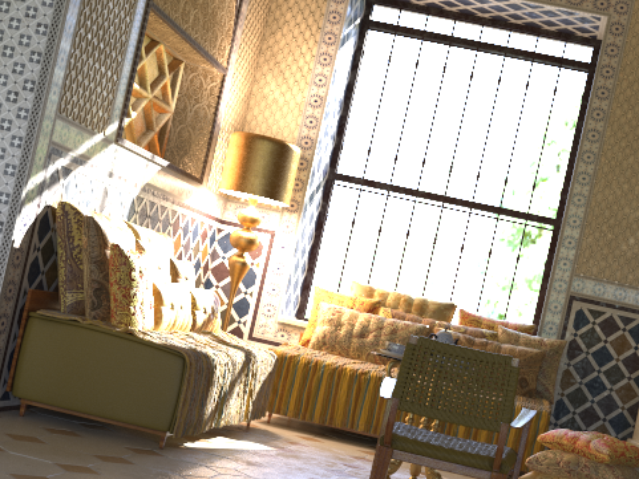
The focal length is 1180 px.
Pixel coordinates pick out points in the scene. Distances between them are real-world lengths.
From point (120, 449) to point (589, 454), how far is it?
417cm

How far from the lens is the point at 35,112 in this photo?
830cm

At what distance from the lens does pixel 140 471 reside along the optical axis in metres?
7.34

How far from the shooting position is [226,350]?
9.52 metres

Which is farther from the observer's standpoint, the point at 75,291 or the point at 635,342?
the point at 635,342

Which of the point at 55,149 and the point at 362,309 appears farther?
the point at 362,309

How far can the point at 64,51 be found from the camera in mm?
8540

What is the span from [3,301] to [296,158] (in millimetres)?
4539

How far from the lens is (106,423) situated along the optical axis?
9169mm

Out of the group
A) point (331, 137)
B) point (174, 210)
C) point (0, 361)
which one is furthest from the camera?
point (331, 137)

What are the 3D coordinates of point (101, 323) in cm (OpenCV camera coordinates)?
(-156, 61, 862)

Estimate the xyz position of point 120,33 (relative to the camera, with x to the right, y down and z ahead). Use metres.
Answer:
(-1.53, -1.59, 9.45)

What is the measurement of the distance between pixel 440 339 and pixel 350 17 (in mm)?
5190

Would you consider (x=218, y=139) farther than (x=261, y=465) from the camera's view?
Yes

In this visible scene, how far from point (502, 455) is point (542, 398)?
18.3 feet

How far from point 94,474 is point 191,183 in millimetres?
5318

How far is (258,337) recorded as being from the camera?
1302 cm

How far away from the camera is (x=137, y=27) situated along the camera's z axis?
9748 millimetres

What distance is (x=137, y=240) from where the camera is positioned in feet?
31.2

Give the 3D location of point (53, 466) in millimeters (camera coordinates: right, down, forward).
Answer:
(-1543, 1327, 6946)

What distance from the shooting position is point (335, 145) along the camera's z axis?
1404 centimetres

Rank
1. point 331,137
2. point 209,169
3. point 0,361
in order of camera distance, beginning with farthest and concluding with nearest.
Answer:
point 331,137 > point 209,169 > point 0,361

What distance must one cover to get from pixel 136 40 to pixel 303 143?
11.9 feet
